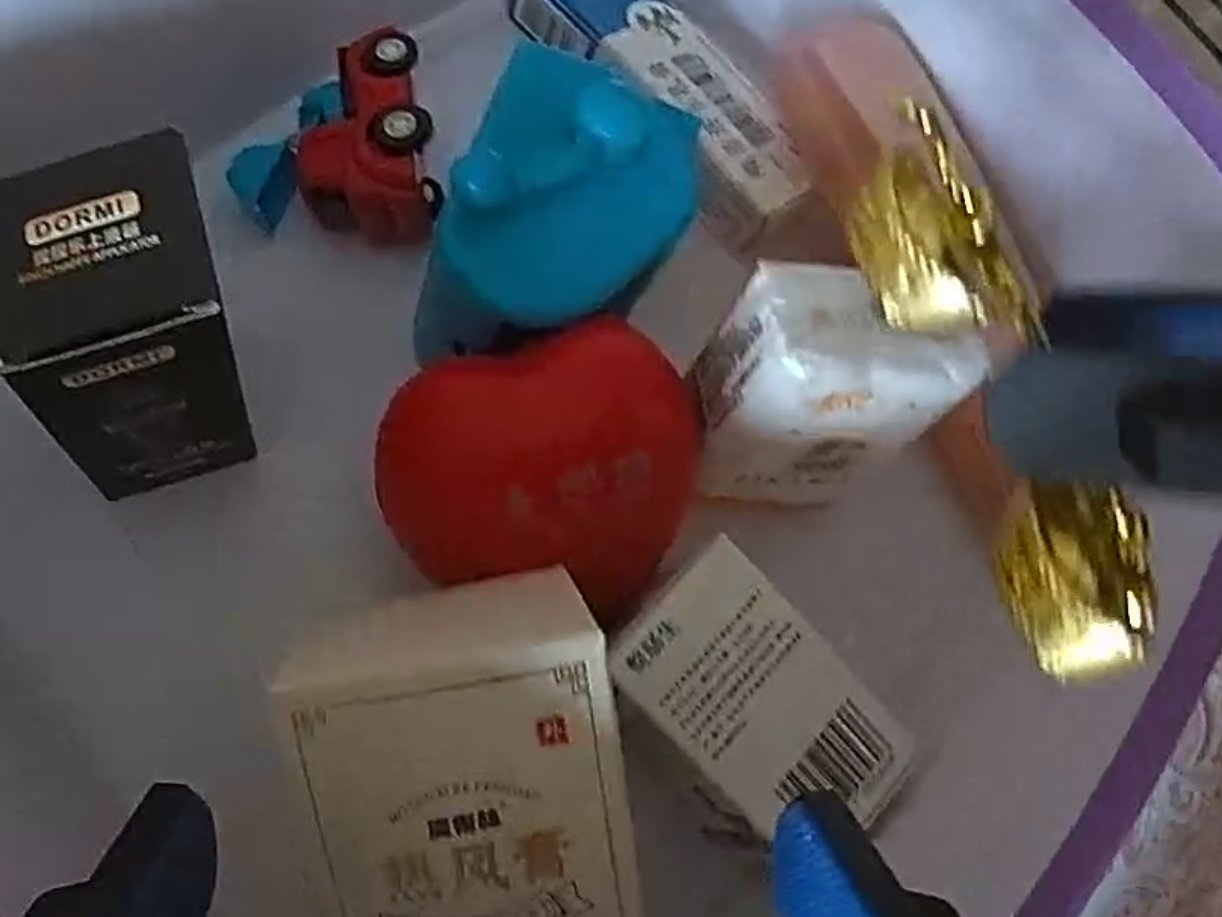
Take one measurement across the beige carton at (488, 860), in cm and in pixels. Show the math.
Physical size ≈ 5.2 cm
Opposite edges: (309, 891), (633, 835)
Size in the image = √((633 - 309)² + (891 - 835)²) = 329 px
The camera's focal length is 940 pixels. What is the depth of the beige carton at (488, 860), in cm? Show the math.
Depth = focal length · physical size / size in the image = 940 · 5.2 / 329 = 14.9 cm
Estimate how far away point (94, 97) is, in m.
0.182
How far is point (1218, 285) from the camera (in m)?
0.192
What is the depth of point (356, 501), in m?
0.221
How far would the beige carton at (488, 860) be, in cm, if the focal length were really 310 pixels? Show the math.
Depth = focal length · physical size / size in the image = 310 · 5.2 / 329 = 4.9 cm
